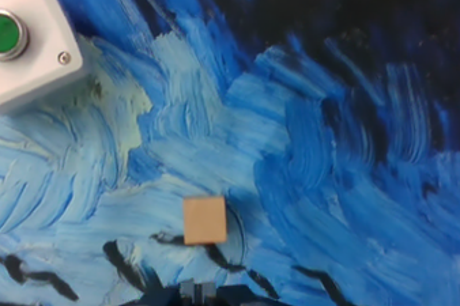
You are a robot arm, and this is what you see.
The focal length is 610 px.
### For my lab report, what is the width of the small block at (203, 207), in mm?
27 mm

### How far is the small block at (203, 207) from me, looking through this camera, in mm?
410 mm

